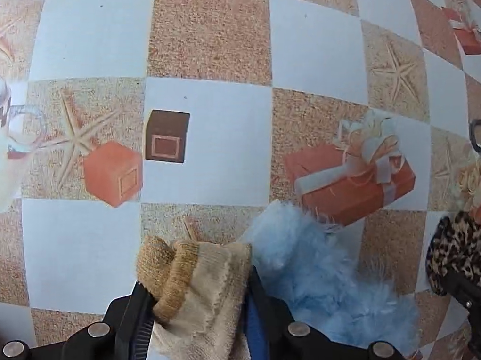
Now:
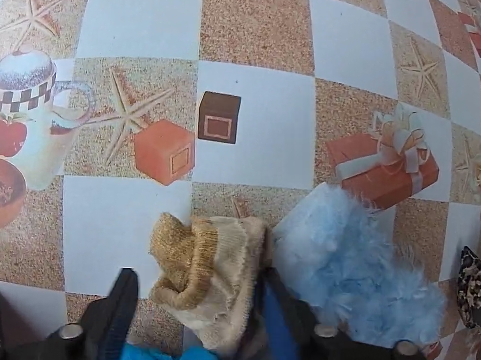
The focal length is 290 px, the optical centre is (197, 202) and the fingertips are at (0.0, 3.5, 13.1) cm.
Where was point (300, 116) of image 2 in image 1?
[255, 130]
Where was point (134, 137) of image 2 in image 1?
[84, 160]
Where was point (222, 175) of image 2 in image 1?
[171, 195]
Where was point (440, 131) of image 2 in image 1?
[417, 136]
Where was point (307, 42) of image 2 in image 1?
[265, 49]
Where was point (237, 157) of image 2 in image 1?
[186, 177]
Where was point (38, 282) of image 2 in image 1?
[6, 298]
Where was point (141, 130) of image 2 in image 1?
[90, 152]
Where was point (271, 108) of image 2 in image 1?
[223, 123]
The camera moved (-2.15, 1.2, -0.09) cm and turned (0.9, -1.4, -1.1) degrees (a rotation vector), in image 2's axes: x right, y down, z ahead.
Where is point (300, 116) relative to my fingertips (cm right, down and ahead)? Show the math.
In image 1: (255, 130)
Lens distortion: too large to triangulate
Depth by eye ≈ 14.2 cm
Right of the camera ≈ 5.5 cm
Down from the camera ≈ -4.5 cm
Offset = (right, down, depth) − fingertips = (5.5, -4.5, 14.2) − (0.0, 3.5, 13.1) = (5.5, -8.0, 1.1) cm
Between the fingers? no
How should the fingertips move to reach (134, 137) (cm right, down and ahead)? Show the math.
In image 1: (84, 160)
Lens distortion: too large to triangulate
Depth by eye ≈ 13.6 cm
Right of the camera ≈ -3.0 cm
Down from the camera ≈ -3.2 cm
Offset = (right, down, depth) − fingertips = (-3.0, -3.2, 13.6) − (0.0, 3.5, 13.1) = (-3.0, -6.7, 0.5) cm
Between the fingers? no
